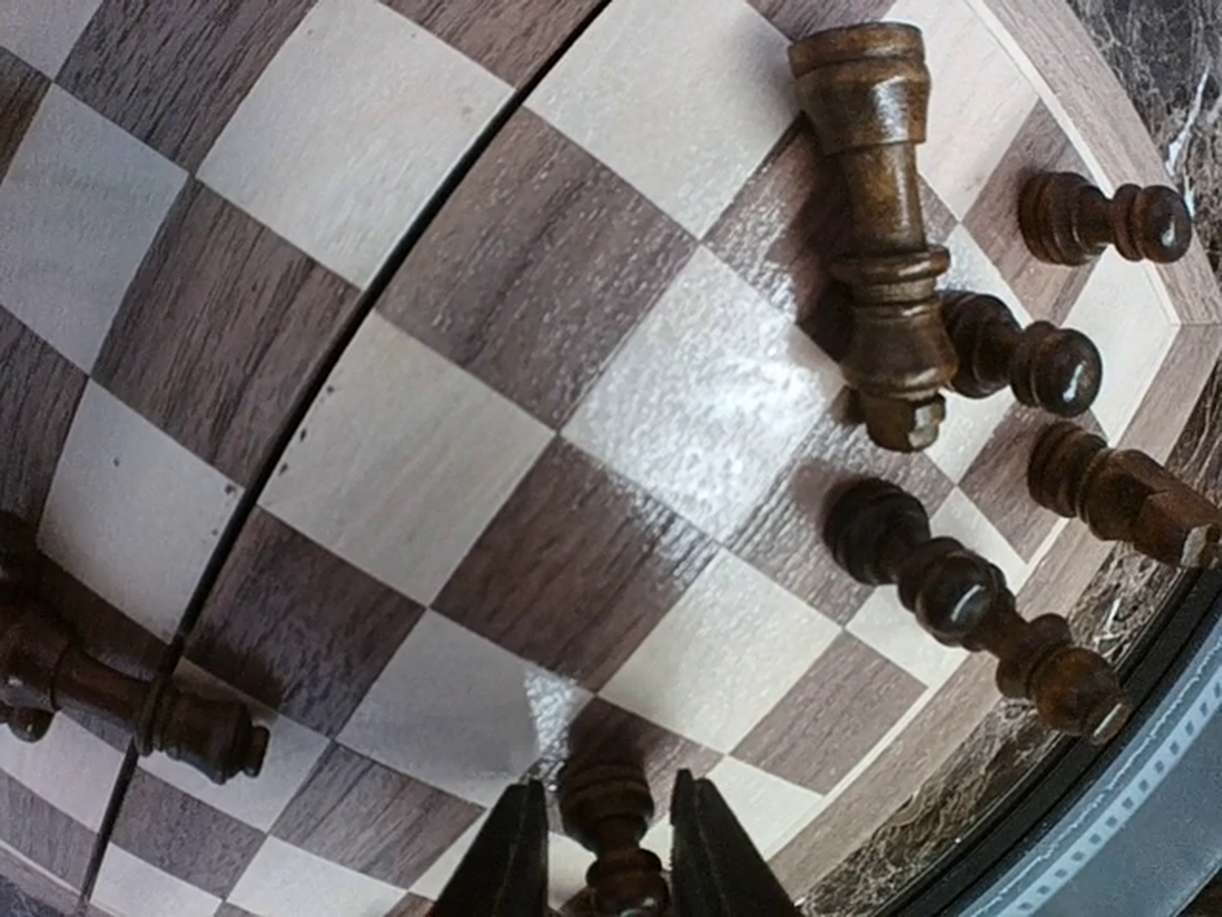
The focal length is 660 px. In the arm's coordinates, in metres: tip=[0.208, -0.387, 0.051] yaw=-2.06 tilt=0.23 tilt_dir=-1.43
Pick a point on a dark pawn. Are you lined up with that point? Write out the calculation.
Dark pawn: pixel (1072, 220)
Where the gripper would land: (608, 802)
Error right in the image ≈ 0.072 m
Error up in the image ≈ 0.090 m
Image right, in the arm's axes = (cos(yaw), sin(yaw)) = (cos(-2.06), sin(-2.06)) = (-0.470, -0.883)
Image up, in the arm's axes = (-sin(yaw), cos(yaw)) = (0.883, -0.470)
Move = error right * image right + error up * image up = 0.072 * (-0.470, -0.883) + 0.090 * (0.883, -0.470) = (0.046, -0.106) m
New position = tip + move = (0.208, -0.387) + (0.046, -0.106) = (0.254, -0.493) m
Distance to move = sqrt(0.046^2 + (-0.106)^2) = 0.116 m
Lined up (within 0.02 m)? 0.116 >= 0.02, so no
